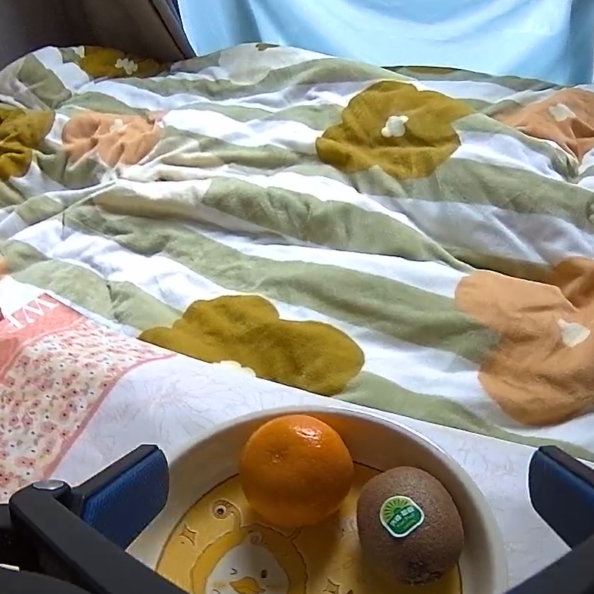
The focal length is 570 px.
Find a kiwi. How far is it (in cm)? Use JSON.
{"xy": [413, 546], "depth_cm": 24.3}
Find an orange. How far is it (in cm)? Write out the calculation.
Location: (296, 464)
Opposite edges: (278, 417), (314, 524)
Size in the image = sqrt((314 - 278)**2 + (524 - 417)**2) = 113 px
Real size ~ 5.8 cm
Distance = focal length * real size / size in the image = 570 * 5.8 / 113 = 29.3 cm
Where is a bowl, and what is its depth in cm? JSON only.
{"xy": [312, 564], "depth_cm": 27.7}
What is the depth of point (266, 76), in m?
1.126
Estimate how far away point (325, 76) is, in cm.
104.0
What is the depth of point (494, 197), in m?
0.730
